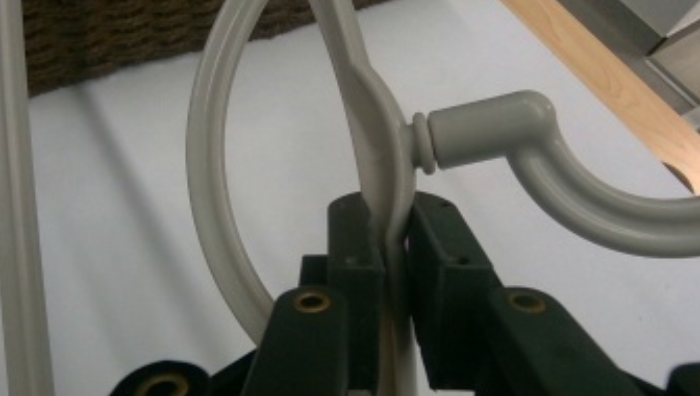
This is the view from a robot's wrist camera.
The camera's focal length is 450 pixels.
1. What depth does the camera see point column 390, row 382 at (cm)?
9.3
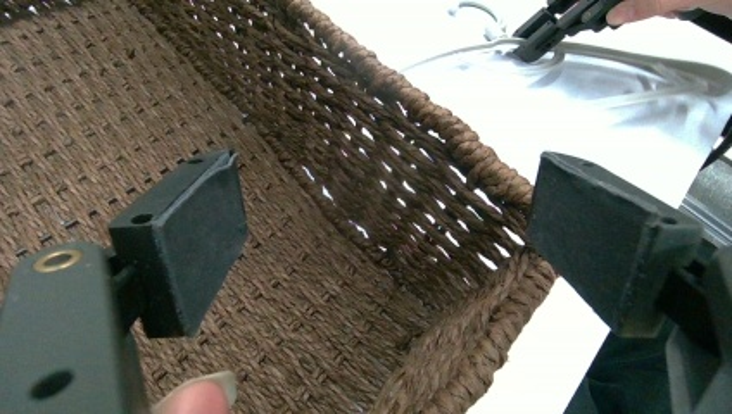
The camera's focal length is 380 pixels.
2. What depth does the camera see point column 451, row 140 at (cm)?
13.0
